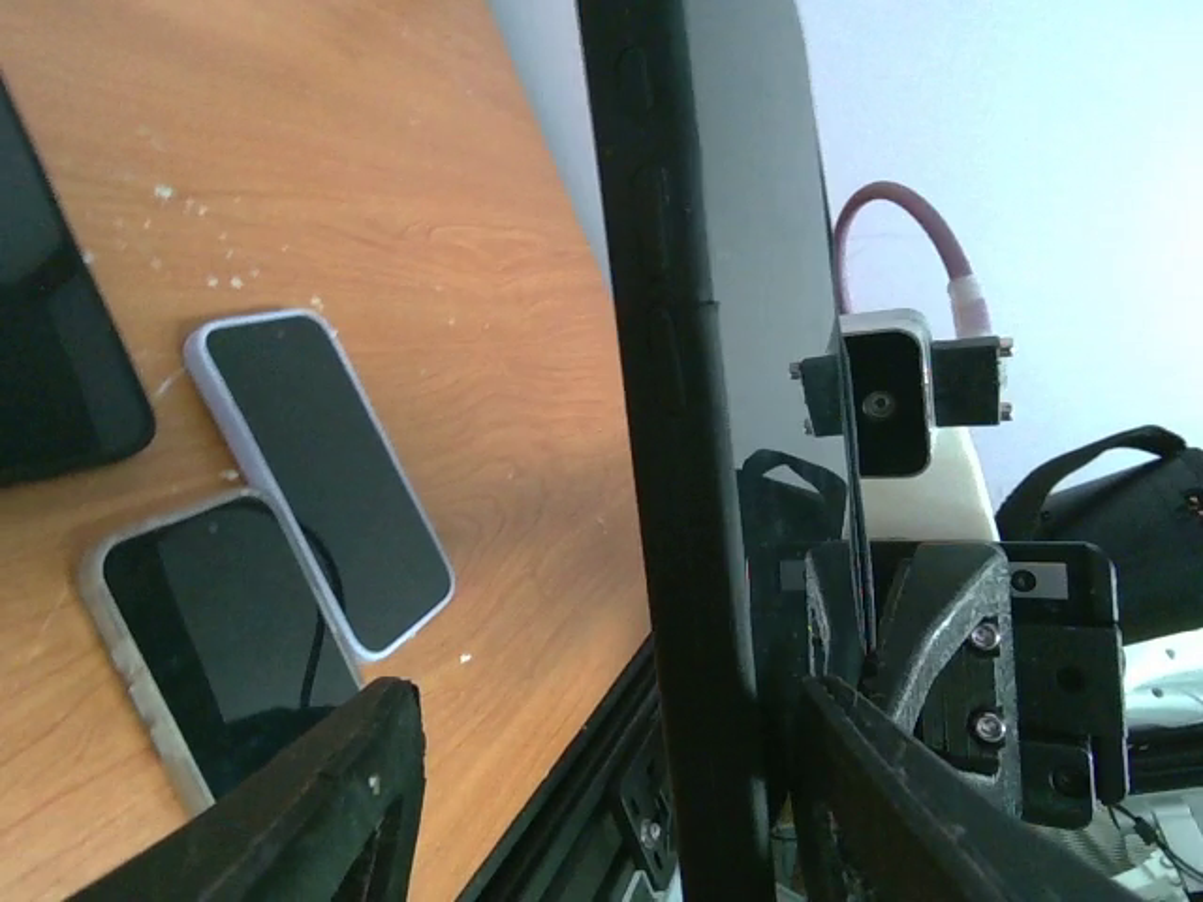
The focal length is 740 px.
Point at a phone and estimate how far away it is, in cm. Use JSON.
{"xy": [277, 384], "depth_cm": 30.3}
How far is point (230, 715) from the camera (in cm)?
23.7
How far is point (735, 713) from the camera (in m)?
0.078
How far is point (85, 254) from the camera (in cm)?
26.0
